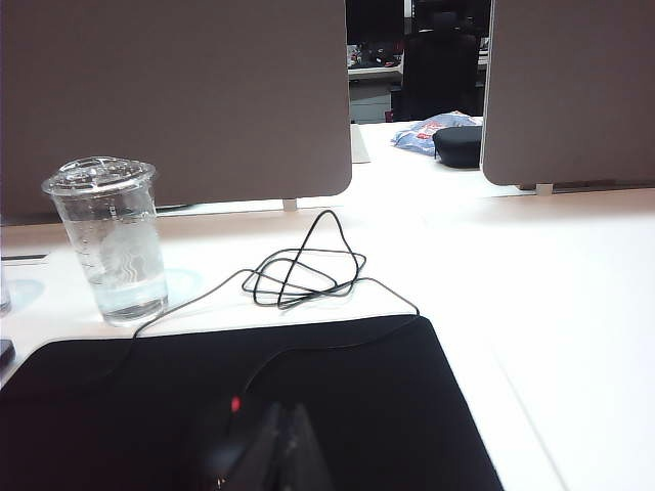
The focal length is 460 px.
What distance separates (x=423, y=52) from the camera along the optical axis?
2.654 meters

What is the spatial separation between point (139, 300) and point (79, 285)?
0.442ft

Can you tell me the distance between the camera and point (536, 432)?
31.2cm

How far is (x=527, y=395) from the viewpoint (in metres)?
0.342

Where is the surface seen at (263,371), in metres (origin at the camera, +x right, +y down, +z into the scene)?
(-0.056, 0.103, 0.375)

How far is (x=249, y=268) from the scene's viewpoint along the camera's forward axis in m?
0.562

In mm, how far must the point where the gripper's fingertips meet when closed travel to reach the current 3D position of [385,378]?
277

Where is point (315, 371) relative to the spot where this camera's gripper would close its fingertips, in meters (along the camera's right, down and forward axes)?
(-0.005, 0.065, 0.276)

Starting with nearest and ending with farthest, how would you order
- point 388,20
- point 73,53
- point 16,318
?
point 16,318 < point 73,53 < point 388,20

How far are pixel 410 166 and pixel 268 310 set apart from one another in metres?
0.572

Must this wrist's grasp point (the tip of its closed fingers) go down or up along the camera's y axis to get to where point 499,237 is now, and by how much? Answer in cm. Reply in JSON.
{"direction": "up", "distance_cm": 4.5}

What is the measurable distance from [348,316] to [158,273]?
19.5 cm

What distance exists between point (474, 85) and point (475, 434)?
272.5 centimetres

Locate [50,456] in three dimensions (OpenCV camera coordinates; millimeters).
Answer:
(-185, 139, 305)

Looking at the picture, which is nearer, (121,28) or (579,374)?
(579,374)

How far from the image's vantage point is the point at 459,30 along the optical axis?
2.616 metres

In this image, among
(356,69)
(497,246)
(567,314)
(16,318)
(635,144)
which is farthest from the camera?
(356,69)

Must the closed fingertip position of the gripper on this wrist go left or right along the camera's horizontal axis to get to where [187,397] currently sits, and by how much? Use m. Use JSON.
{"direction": "left", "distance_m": 0.101}

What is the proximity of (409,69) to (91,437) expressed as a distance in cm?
270.1

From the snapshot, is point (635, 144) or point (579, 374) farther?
point (635, 144)

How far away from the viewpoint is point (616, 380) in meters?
0.352

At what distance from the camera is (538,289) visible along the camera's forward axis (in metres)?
0.479

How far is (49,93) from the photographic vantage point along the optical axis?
2.140 ft

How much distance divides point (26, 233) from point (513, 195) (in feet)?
2.488

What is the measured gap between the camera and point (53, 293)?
0.530m

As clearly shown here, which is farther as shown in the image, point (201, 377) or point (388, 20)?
point (388, 20)

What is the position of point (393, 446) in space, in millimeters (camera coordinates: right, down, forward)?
(39, 130, 299)
